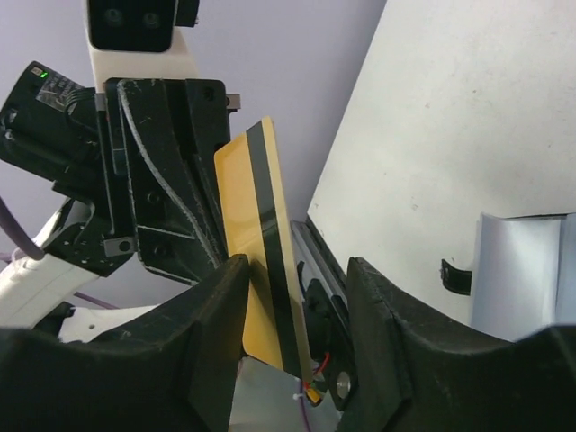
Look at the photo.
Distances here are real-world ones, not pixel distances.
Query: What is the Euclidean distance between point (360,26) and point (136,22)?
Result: 0.537 m.
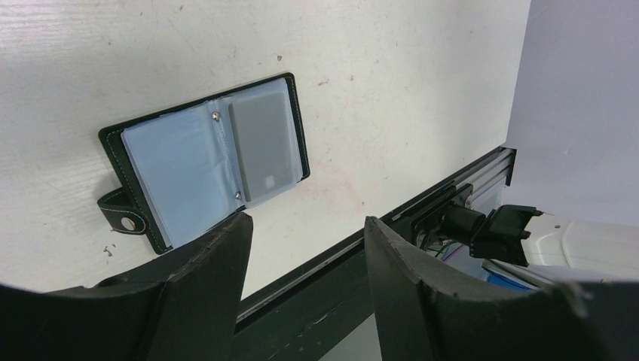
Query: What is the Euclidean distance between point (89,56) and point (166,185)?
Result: 0.091 m.
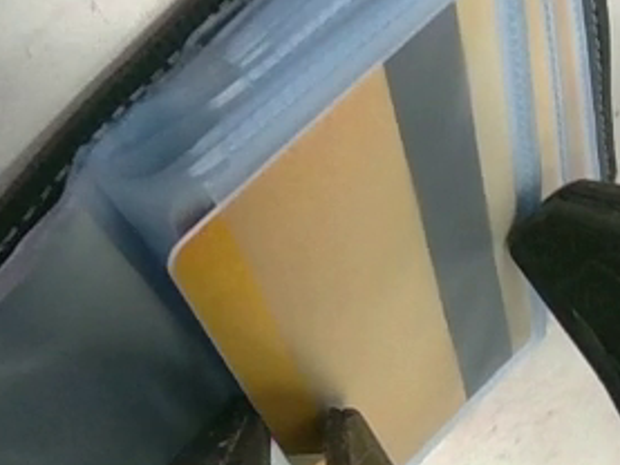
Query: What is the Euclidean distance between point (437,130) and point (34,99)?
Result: 0.057 m.
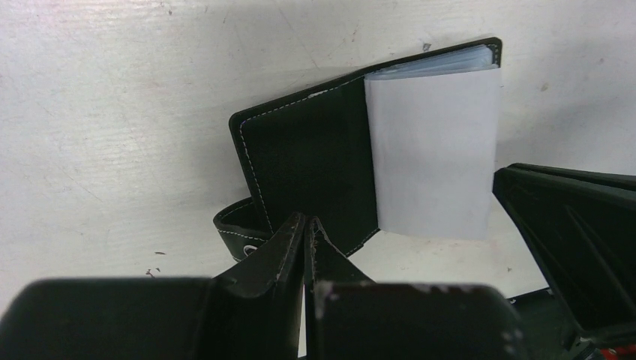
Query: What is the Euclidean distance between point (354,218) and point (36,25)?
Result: 0.169 m.
